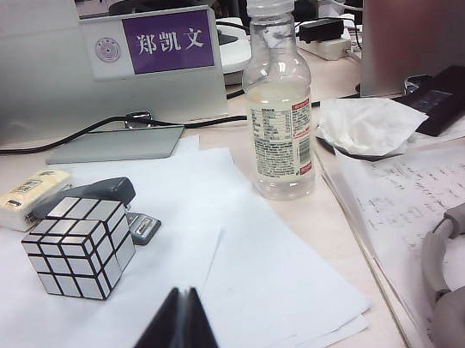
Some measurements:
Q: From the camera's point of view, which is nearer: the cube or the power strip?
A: Should be the cube.
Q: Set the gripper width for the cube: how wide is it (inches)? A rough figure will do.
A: roughly 4 inches
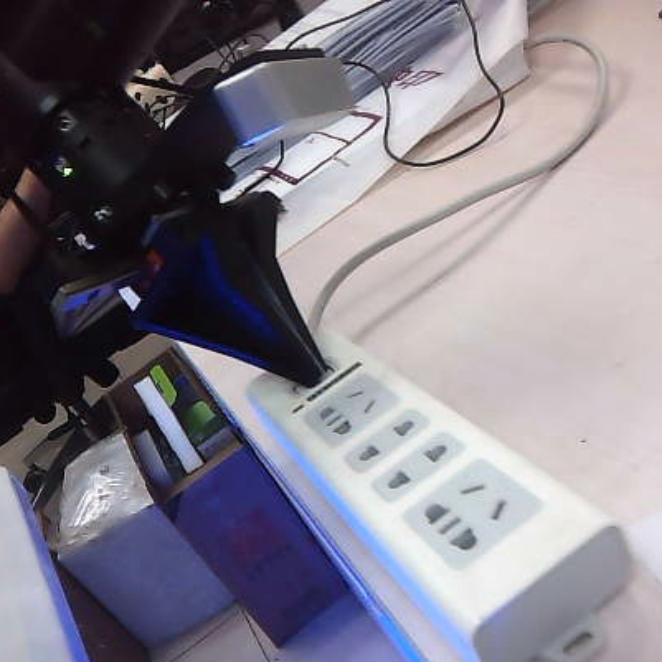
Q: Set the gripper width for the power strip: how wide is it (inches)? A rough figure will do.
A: roughly 2 inches
